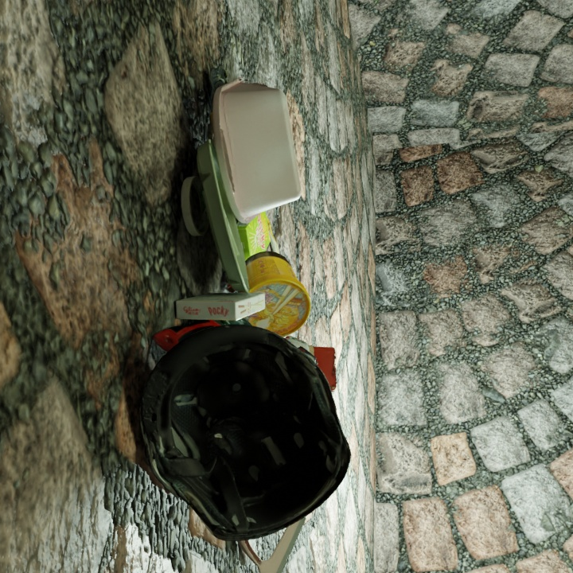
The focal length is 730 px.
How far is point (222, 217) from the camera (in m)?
1.050
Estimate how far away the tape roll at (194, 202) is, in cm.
105.0
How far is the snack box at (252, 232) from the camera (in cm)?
132.1
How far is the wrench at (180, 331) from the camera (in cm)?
101.1
